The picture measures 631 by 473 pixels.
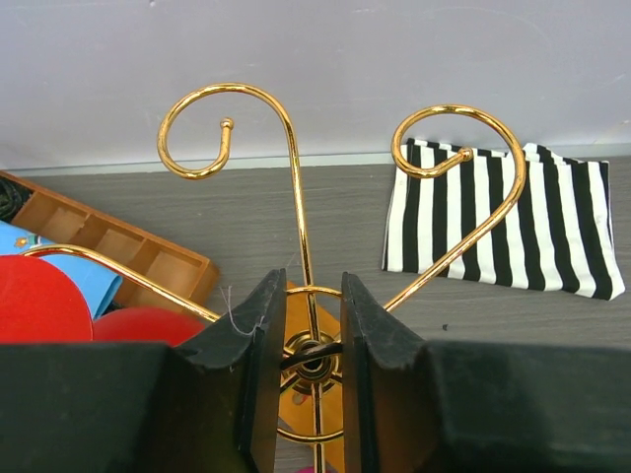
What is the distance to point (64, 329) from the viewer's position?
4.88 inches

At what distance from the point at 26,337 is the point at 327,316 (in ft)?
1.179

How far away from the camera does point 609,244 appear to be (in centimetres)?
48.0

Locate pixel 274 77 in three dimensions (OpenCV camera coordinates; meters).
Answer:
(-0.047, -0.184, 0.440)

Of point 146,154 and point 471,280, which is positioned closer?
point 471,280

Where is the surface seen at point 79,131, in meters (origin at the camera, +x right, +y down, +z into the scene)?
(-0.318, -0.143, 0.513)

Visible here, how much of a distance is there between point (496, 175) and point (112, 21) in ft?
1.601

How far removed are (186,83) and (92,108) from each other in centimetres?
13.4

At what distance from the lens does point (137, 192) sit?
54.5 centimetres

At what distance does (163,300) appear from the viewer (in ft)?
1.562

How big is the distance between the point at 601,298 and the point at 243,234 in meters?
0.452

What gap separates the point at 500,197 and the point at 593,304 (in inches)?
6.69

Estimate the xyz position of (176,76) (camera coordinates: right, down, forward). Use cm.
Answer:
(-15.8, -18.3, 43.5)

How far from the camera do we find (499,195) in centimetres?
51.7

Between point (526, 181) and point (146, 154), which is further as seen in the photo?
point (146, 154)

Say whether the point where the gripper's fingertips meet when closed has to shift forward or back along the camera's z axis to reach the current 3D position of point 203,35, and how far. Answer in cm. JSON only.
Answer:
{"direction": "forward", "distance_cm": 23.9}

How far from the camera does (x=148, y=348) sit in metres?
0.037

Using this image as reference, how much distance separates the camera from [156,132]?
0.520 m

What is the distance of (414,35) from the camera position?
1.296ft

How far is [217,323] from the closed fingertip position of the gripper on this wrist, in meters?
0.061

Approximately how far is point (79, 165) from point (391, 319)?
2.052 feet

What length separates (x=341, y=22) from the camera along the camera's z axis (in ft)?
1.242

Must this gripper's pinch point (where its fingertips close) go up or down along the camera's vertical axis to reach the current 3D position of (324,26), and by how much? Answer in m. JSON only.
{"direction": "up", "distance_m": 0.228}

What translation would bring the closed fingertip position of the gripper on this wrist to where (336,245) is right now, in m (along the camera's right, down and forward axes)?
(0.029, -0.007, 0.355)

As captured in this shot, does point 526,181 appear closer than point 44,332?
No

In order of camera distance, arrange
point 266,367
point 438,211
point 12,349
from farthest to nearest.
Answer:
point 438,211 → point 266,367 → point 12,349

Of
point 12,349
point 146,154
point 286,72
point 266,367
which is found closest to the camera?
point 12,349
